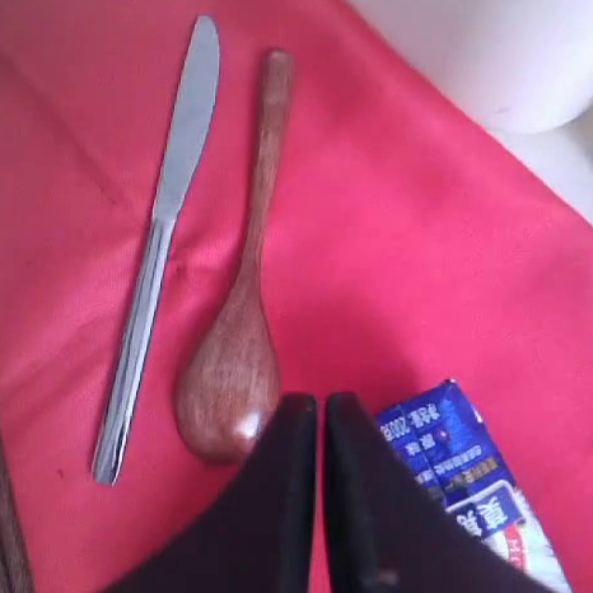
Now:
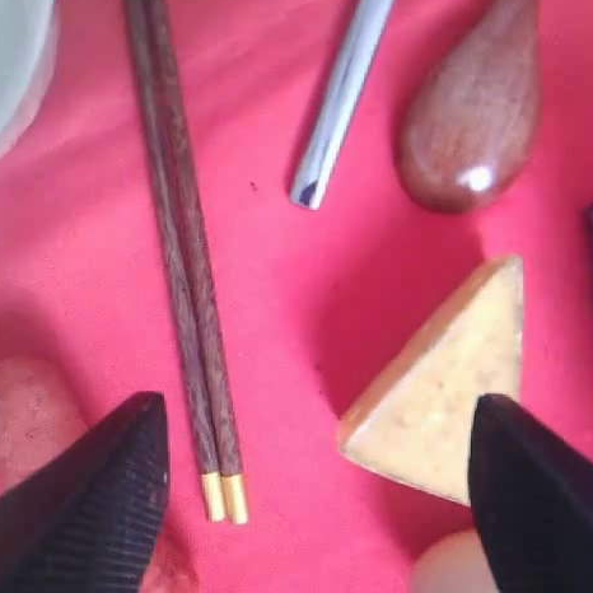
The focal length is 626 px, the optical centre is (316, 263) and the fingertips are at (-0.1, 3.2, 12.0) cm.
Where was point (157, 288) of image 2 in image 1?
out of view
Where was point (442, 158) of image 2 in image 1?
[207, 420]
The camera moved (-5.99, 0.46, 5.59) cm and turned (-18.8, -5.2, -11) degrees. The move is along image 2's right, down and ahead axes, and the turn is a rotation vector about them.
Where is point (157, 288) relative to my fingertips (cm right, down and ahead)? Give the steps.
Same point in image 1: out of view, so can't triangulate
Depth ≈ 20.1 cm
Right of the camera = (x - centre x) * depth / focal length = (157 - 316) * 20.1 / 626 = -5.1 cm
Down from the camera = (y - centre y) * depth / focal length = (288 - 263) * 20.1 / 626 = 0.8 cm
Offset = (right, down, depth) - fingertips = (-5.1, 0.8, 20.1) - (-0.1, 3.2, 12.0) = (-5.0, -2.4, 8.1) cm
Between the fingers? no
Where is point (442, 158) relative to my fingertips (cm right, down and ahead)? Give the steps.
Same point in image 1: (207, 420)
Lens distortion: small
Without the rotation = (207, 420) rotated by (18.8, 5.2, 11) degrees = (259, 194)
Parallax in x = 259 - 442 = -183 px
Pixels from centre = 259 - 316 = -57 px
Depth = (focal length * move right - pixels from centre * move ahead) / parallax = (626 * (-5.99) - (-57) * 5.59) / (-183) = (-3749.74 - (-318.63)) / (-183) = -3431.11 / (-183) = 18.7 cm
Right of the camera = (x - centre x) * depth / focal length = (442 - 316) * 18.7 / 626 = 3.8 cm
Down from the camera = (y - centre y) * depth / focal length = (158 - 263) * 18.7 / 626 = -3.1 cm
Offset = (right, down, depth) - fingertips = (3.8, -3.1, 18.7) - (-0.1, 3.2, 12.0) = (3.9, -6.3, 6.7) cm
Between the fingers? no
